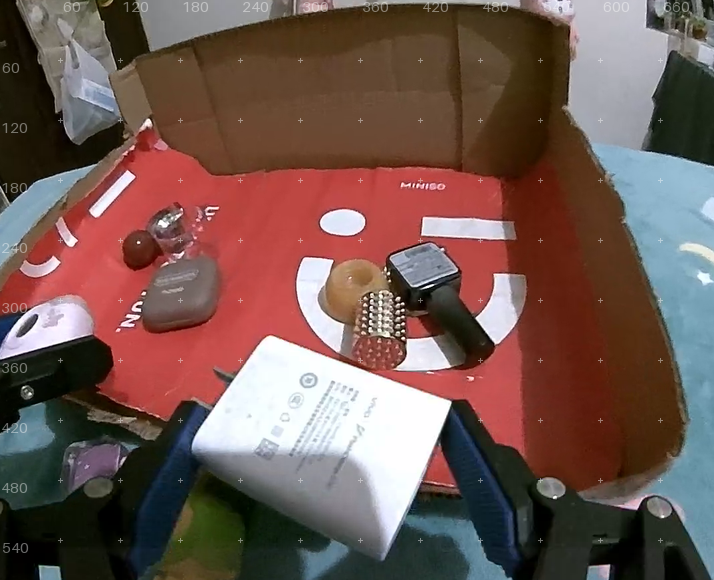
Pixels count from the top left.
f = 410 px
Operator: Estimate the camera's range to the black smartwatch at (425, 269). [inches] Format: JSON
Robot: {"estimate_in": 8.4}
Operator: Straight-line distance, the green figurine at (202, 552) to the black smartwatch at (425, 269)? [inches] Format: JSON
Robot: {"estimate_in": 6.6}
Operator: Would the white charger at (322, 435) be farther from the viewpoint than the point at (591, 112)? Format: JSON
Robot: {"estimate": false}
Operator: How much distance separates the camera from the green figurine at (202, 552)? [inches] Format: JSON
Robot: {"estimate_in": 4.4}
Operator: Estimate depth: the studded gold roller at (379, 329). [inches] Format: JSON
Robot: {"estimate_in": 7.2}
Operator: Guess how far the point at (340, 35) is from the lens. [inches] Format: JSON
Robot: {"estimate_in": 10.2}
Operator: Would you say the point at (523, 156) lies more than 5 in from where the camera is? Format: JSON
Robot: {"estimate": true}
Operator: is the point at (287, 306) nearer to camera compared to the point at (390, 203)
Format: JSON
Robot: {"estimate": true}
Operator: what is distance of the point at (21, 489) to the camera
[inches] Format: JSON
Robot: {"estimate_in": 5.9}
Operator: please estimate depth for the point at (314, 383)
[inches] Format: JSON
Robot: {"estimate_in": 4.2}
